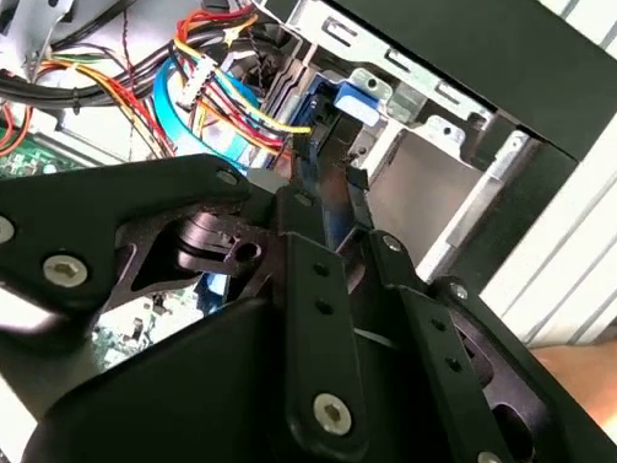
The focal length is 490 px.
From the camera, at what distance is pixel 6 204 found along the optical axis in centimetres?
7.2

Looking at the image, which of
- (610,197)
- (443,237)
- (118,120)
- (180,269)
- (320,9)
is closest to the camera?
(180,269)

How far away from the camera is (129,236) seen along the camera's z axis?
0.085 metres

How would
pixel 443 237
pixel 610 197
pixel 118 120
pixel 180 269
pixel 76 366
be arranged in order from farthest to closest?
pixel 610 197 → pixel 118 120 → pixel 443 237 → pixel 180 269 → pixel 76 366

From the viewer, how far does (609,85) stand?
0.582 ft

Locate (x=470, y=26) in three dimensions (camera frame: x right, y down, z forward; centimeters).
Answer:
(5.5, -7.0, 16.4)

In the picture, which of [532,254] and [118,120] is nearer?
[118,120]

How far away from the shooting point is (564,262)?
42.2 cm

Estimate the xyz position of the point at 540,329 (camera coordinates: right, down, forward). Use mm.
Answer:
(209, 88, 447)

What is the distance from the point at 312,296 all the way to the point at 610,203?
40.4 centimetres

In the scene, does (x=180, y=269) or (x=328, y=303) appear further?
(x=180, y=269)

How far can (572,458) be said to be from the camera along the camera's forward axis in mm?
86

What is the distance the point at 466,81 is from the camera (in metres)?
0.171

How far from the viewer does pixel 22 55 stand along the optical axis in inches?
9.88

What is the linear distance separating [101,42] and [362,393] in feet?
1.012

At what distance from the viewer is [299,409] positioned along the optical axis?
0.063 meters

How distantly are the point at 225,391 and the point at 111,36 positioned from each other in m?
0.300

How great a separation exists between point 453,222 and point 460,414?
131 mm

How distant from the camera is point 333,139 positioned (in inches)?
7.61

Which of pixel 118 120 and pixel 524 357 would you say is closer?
pixel 524 357

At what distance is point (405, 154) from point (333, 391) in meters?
0.274

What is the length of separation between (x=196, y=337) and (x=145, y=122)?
21.2 cm

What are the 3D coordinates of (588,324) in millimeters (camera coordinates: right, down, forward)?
(256, 85, 455)
